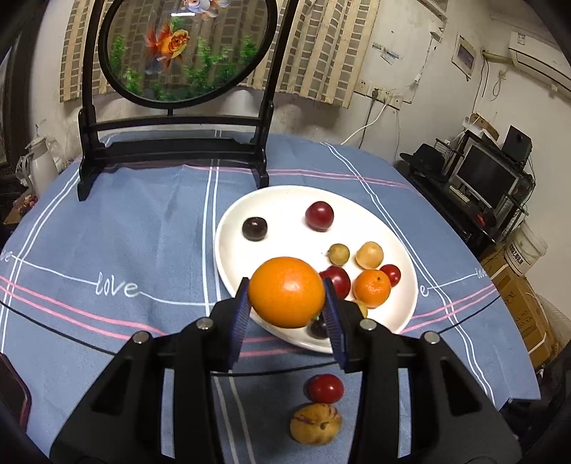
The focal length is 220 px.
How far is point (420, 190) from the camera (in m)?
1.06
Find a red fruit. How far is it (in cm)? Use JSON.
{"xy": [325, 388], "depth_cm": 14.0}
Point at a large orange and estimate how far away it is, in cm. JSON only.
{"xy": [287, 290], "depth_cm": 9.6}
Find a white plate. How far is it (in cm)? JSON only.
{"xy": [249, 213], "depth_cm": 28.5}
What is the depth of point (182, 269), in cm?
21.8
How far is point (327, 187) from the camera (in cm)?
40.8
